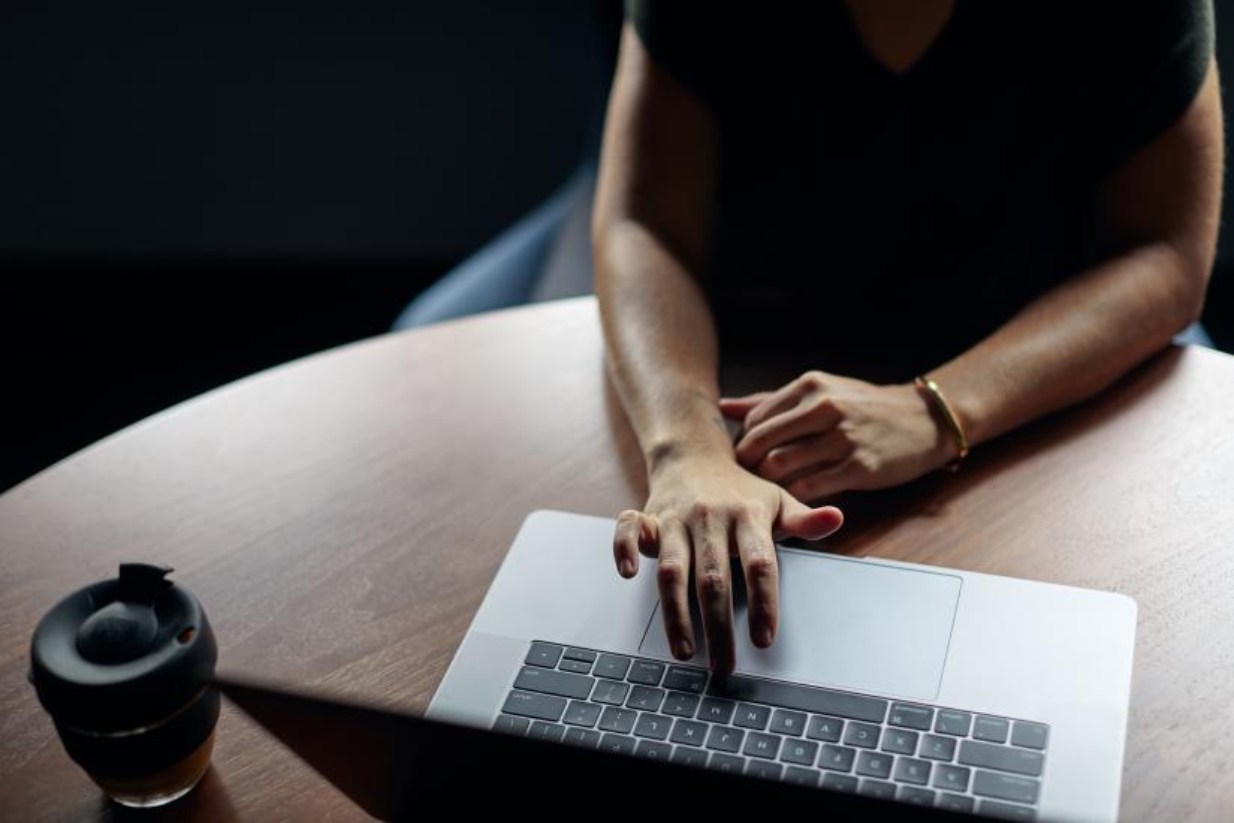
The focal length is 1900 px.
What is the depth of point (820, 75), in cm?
139.6
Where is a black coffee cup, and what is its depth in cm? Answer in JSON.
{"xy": [129, 683], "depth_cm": 88.8}
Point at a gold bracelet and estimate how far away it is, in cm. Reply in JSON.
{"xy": [949, 418], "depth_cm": 116.5}
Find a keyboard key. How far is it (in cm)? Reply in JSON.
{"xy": [799, 698], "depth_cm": 98.4}
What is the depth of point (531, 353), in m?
1.321
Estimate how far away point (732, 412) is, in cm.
120.1
